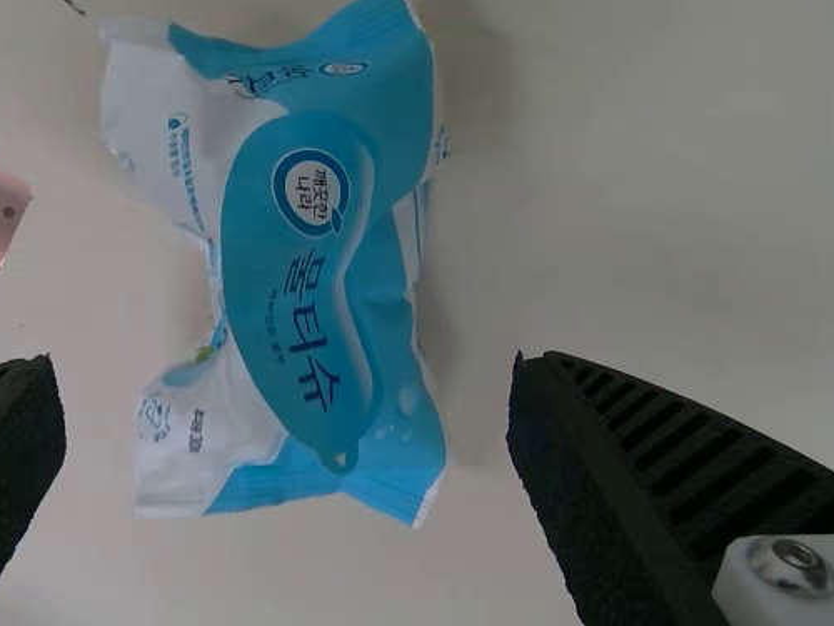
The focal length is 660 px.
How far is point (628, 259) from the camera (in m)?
0.208
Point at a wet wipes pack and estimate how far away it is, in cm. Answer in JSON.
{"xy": [292, 156], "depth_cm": 14.0}
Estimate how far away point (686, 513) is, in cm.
7.5
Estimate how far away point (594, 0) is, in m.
0.196
